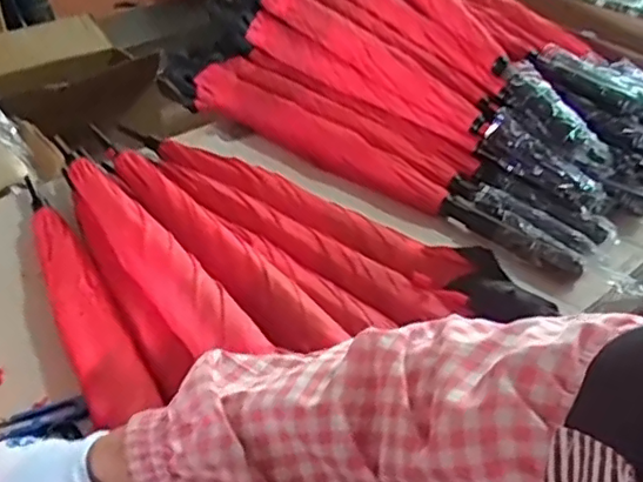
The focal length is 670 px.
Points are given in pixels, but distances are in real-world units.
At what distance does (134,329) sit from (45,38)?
147.6 centimetres

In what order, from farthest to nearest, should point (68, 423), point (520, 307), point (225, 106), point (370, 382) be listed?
1. point (225, 106)
2. point (520, 307)
3. point (68, 423)
4. point (370, 382)

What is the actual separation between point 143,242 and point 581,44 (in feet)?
2.21

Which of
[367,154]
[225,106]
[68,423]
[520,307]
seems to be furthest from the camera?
[225,106]

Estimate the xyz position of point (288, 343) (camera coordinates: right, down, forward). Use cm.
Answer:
(-3.0, 9.4, 61.4)

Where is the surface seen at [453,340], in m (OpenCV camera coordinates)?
(0.069, 0.052, 0.352)

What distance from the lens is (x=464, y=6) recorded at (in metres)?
1.05

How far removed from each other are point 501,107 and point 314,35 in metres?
0.32

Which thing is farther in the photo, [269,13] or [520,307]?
[269,13]

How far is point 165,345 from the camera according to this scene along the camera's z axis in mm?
600

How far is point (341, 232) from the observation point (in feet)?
2.40

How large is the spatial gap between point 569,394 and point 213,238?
1.490 feet

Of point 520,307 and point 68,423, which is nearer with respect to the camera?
point 68,423

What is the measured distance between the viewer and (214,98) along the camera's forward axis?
1.03 metres

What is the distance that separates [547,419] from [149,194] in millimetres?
568

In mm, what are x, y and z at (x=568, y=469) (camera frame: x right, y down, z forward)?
(100, 93, 272)

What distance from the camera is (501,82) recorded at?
0.91 m

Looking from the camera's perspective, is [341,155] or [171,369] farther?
[341,155]

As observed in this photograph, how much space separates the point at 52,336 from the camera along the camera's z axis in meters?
0.66

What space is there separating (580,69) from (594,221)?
0.25 meters

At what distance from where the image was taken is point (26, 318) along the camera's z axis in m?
0.68

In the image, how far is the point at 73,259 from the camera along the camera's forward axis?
703 mm

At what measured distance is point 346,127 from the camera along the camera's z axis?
0.92 meters
